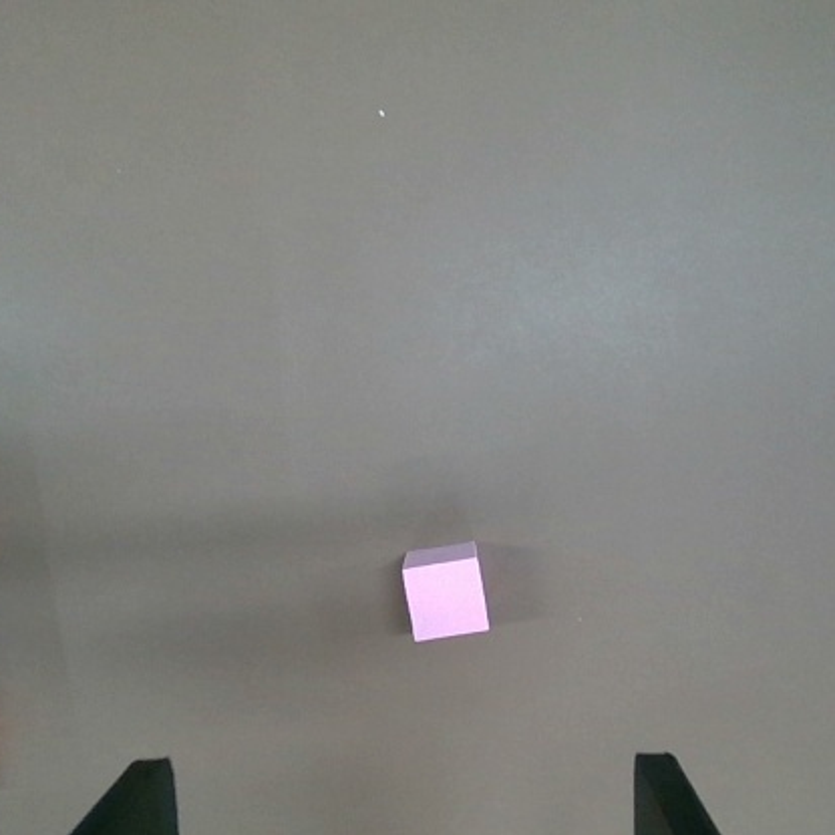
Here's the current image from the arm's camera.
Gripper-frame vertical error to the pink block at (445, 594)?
Down 7.7 centimeters.
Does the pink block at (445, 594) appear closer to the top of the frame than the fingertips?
Yes.
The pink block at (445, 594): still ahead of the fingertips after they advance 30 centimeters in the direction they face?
Yes.
